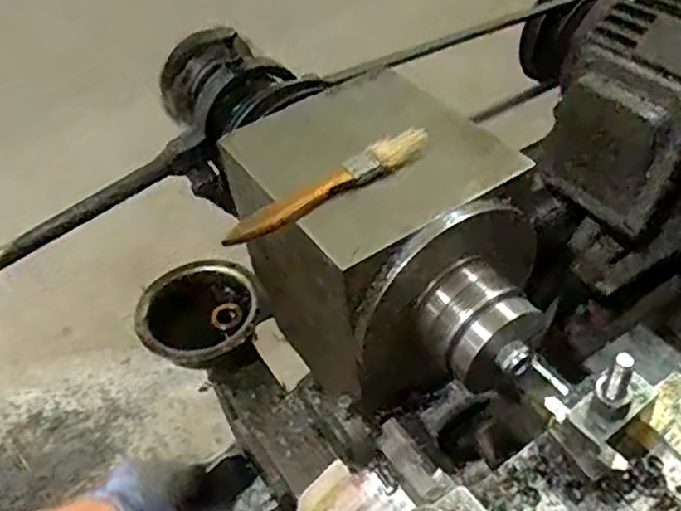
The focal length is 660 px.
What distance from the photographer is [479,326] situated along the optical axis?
401 mm

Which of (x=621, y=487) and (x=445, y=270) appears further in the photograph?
(x=445, y=270)

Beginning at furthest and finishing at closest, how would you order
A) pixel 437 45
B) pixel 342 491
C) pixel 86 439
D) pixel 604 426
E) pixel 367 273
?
pixel 86 439
pixel 437 45
pixel 342 491
pixel 367 273
pixel 604 426

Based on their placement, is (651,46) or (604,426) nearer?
(604,426)

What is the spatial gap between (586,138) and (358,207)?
22.6 cm

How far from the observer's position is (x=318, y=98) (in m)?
0.52

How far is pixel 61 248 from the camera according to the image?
171.3cm

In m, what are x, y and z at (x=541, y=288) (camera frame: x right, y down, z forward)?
(0.209, 0.034, 0.684)

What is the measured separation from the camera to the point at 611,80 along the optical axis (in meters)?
0.57

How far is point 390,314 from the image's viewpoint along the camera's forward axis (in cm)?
42.2

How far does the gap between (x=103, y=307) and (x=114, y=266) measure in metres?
0.14

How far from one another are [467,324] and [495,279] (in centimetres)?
4.5

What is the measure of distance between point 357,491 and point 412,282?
9.66 inches

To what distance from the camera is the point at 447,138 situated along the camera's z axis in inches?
26.48

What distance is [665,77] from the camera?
21.85 inches

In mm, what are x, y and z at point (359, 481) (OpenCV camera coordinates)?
(17, 197, 571)

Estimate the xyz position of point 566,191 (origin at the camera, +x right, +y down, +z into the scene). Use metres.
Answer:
(0.224, -0.064, 0.649)

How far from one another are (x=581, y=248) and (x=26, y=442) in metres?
1.34

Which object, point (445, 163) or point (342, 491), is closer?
point (342, 491)

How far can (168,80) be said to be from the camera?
2.201 ft

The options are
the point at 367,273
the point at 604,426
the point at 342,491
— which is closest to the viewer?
the point at 604,426

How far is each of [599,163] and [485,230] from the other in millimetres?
265

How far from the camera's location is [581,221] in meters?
0.66
